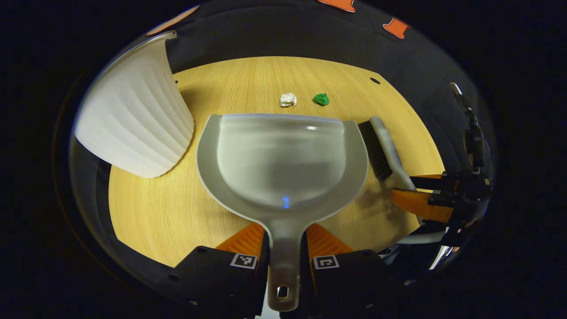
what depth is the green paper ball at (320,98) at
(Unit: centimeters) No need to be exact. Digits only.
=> 28
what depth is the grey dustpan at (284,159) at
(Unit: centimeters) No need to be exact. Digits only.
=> 18
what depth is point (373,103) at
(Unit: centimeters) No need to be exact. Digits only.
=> 33
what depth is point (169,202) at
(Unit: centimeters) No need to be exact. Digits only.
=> 17
